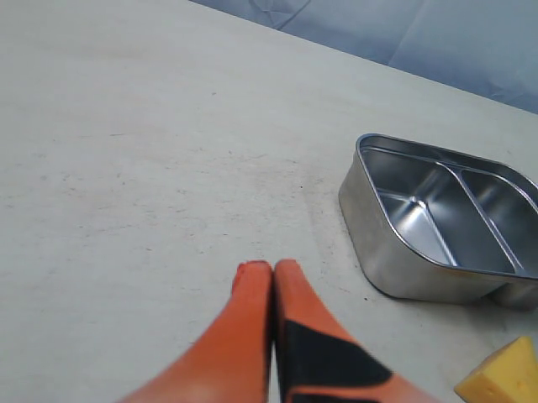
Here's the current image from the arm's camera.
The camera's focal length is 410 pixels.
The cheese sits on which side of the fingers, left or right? right
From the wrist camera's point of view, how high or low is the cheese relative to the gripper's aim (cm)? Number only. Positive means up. -14.2
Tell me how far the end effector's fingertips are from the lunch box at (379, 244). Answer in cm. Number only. 20.0
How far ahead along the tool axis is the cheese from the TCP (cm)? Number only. 10.8
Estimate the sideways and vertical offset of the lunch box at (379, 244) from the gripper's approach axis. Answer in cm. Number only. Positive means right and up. [8.0, -7.7]
